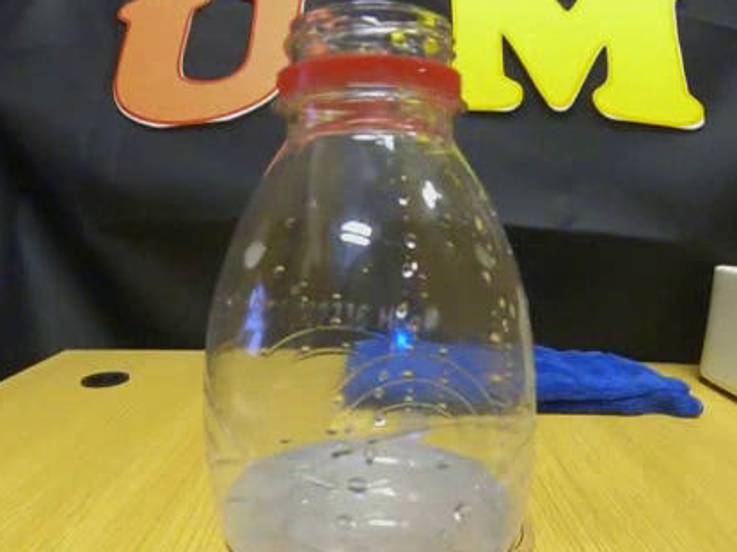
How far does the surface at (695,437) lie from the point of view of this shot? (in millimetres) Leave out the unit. 396
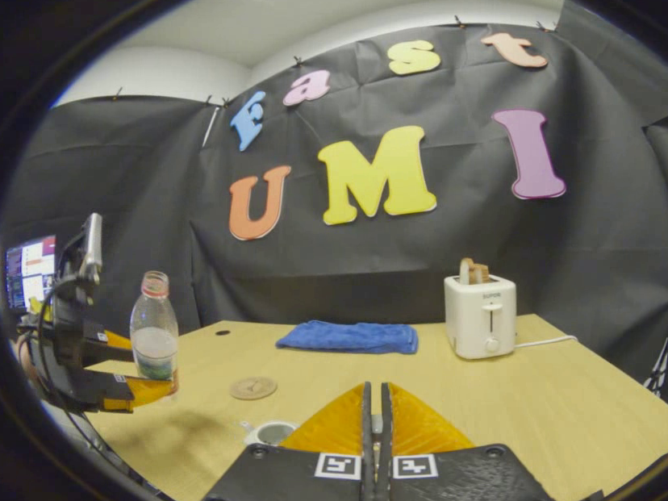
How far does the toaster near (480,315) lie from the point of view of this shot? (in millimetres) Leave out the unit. 397
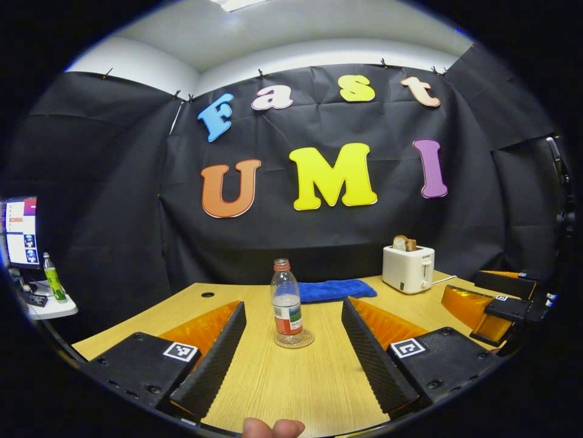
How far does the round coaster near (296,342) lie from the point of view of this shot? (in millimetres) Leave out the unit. 325
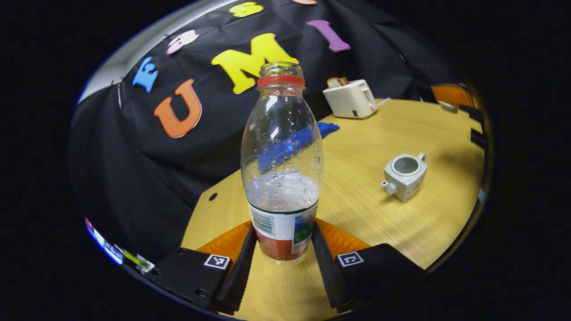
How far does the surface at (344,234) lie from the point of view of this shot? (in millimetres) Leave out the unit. 103
